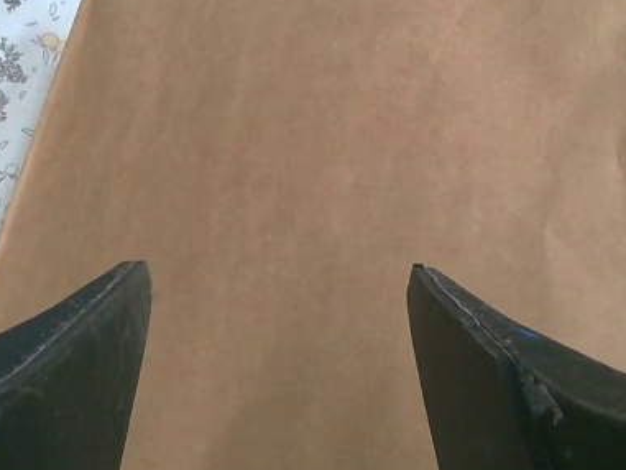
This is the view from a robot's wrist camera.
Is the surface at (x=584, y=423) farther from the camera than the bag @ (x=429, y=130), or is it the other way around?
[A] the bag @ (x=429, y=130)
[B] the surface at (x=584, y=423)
[A]

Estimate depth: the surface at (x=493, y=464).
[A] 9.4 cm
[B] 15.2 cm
[A]

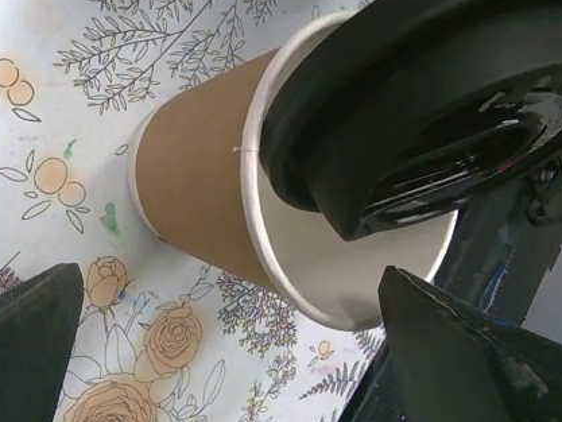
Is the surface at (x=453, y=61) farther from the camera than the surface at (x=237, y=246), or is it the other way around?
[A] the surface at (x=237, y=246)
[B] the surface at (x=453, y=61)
[A]

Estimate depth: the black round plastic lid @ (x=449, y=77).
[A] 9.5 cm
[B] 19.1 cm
[A]

